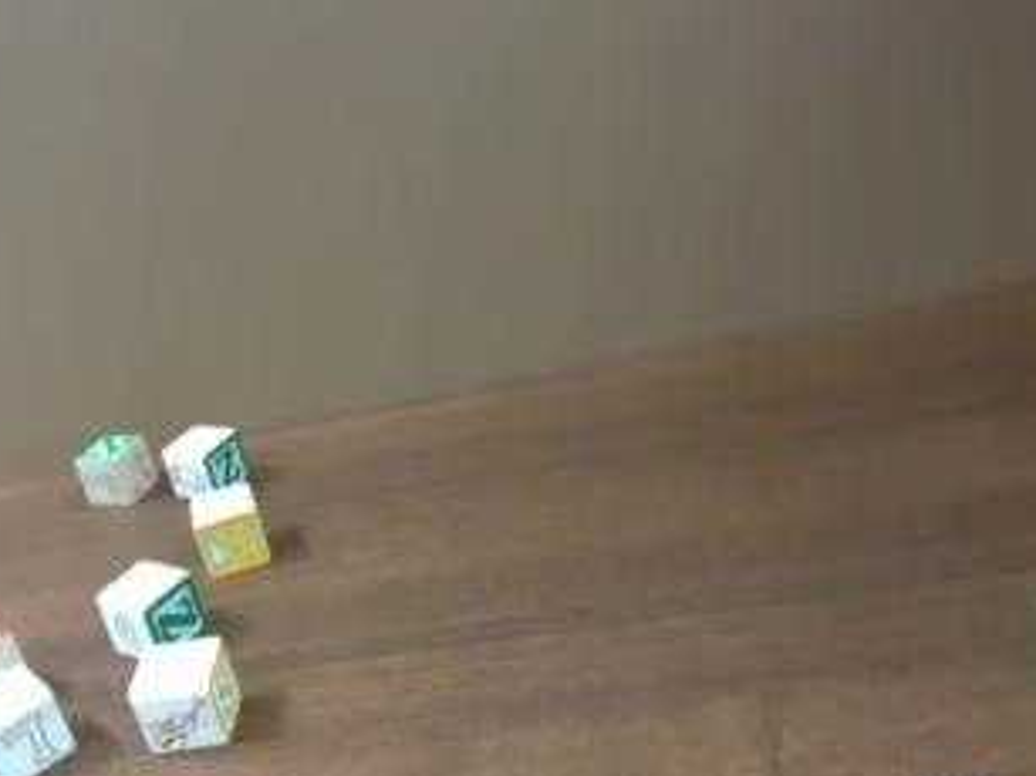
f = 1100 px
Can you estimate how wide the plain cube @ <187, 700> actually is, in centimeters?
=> 3.8 cm
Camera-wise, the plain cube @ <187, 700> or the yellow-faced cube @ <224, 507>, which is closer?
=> The plain cube
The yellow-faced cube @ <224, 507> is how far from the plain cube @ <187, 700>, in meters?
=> 0.138 m
